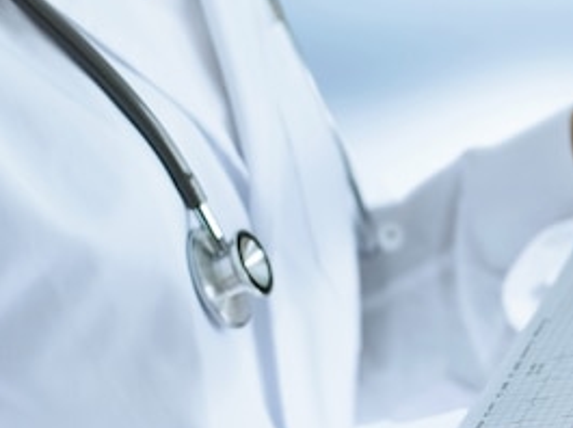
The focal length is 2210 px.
Along the viewing direction, how far away is the stethoscope chest piece? Round it. Reply in plain English.
The distance from the camera to the stethoscope chest piece comes out to 96 cm.
Need the closer of the surface at (x=96, y=63) and the surface at (x=316, y=24) to the camera. Reply in plain English.
Comparing the surface at (x=96, y=63) with the surface at (x=316, y=24), the nearer to the camera is the surface at (x=96, y=63).
How far does the surface at (x=169, y=284) lie from the point of view of this shot? Round it. Reply in plain English.
The distance from the camera to the surface at (x=169, y=284) comes out to 94 cm.
Tell me the distance from the camera to the surface at (x=22, y=273). Round it. Reply in plain English.
From the viewpoint of this photo, the surface at (x=22, y=273) is 91 cm away.
Judging from the image, how far is the stethoscope chest piece at pixel (x=228, y=275) from the surface at (x=22, y=273)? Round it. Reply in plain English.
The estimated distance from the surface at (x=22, y=273) to the stethoscope chest piece at pixel (x=228, y=275) is 9 cm.
